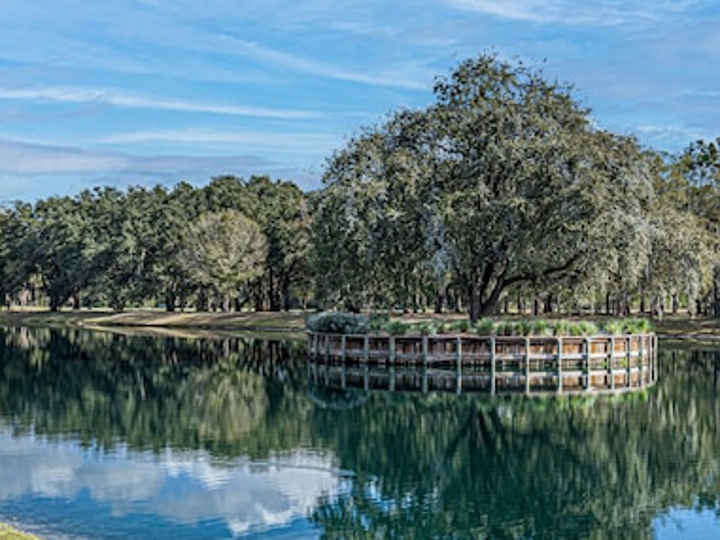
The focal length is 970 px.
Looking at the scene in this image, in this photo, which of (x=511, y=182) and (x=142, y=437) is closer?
(x=142, y=437)

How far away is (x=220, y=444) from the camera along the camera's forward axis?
32367mm

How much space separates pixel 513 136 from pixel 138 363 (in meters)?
28.9

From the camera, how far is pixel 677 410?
39.9m

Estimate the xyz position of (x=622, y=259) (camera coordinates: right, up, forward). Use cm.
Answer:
(1452, 59, 5304)

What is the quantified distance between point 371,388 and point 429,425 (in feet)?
40.0

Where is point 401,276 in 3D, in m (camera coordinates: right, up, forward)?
(2.49, -0.39, 57.85)

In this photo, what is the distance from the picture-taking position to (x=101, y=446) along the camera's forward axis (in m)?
32.2

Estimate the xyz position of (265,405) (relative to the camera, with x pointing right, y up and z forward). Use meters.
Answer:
(-4.08, -5.87, 42.54)

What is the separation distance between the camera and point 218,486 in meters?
25.6

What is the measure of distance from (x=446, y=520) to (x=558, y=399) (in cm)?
2295

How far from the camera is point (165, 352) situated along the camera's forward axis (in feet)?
251

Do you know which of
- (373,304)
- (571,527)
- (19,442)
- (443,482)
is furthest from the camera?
(373,304)

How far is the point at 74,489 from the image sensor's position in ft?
82.3

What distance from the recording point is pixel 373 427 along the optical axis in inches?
1417

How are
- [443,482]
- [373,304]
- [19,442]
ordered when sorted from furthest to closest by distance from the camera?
[373,304] > [19,442] > [443,482]

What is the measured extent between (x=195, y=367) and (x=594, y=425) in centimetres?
3264

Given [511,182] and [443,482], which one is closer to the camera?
[443,482]

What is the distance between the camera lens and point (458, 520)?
21979 mm

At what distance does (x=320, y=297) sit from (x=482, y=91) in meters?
26.9

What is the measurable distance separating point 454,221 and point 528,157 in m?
5.45

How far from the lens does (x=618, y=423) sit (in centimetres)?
3629

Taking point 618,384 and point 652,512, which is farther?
point 618,384
